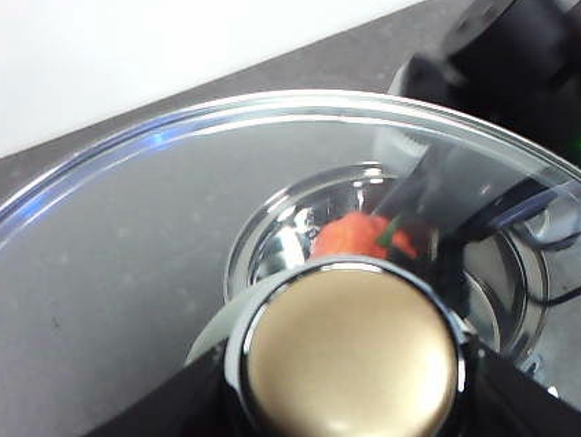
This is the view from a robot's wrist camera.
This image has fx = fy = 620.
- the spot at pixel (103, 203) / the lid @ (311, 312) distance: 0.102 m
- the spot at pixel (157, 261) / the spot at pixel (161, 22) distance: 0.656 m
- the spot at pixel (427, 408) / the spot at pixel (75, 262) distance: 0.128 m
- the spot at pixel (149, 280) / the spot at pixel (252, 26) distance: 0.717 m
